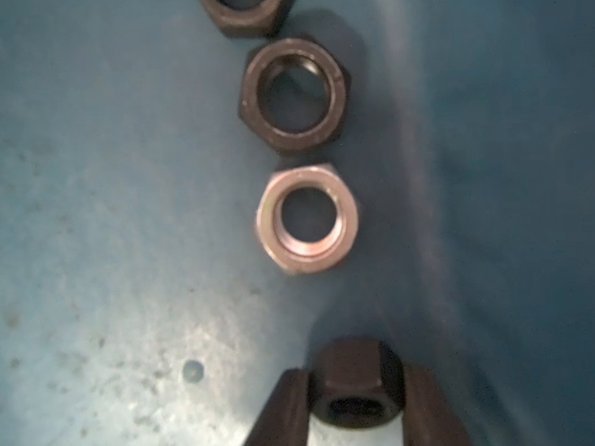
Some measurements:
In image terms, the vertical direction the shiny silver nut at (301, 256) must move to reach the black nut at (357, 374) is down.
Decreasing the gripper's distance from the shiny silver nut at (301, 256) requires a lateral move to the left.
